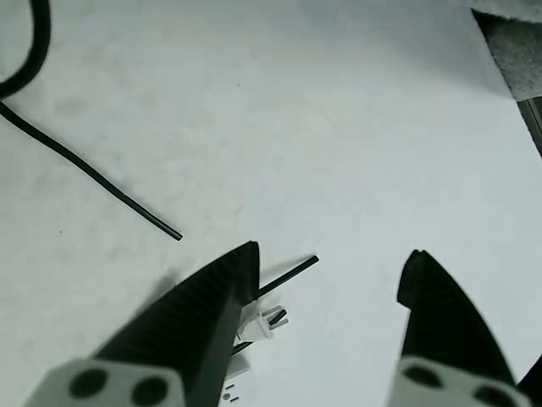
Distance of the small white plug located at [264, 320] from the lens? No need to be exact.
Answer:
0.32 m
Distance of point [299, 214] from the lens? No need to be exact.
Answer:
0.32 m
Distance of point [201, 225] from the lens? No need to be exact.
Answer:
0.29 m
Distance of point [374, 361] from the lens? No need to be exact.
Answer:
0.38 m
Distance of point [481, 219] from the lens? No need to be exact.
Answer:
0.41 m
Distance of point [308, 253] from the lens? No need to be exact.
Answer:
0.33 m
